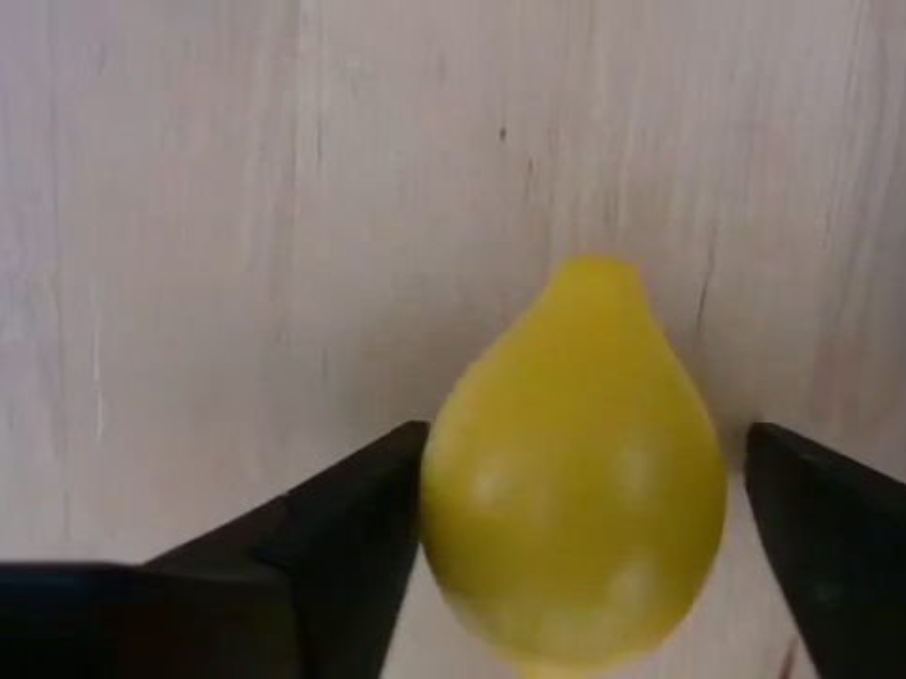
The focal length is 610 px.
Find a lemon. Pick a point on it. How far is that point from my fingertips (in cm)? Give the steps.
Where the fingertips would meet: pixel (573, 452), depth ≈ 11.0 cm
Lemon: pixel (572, 470), depth ≈ 7.8 cm
Ahead = object depth − fingertip depth = 7.8 − 11.0 = -3.2 cm
Right of the fingertips ≈ -0.3 cm
Down from the fingertips ≈ -0.3 cm
Distance = √(ahead² + right² + down²) = √((-3.2)² + (-0.3)² + (-0.3)²) = 3.2 cm
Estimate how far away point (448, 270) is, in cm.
10.9
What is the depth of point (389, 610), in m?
0.090
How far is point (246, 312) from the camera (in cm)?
11.4
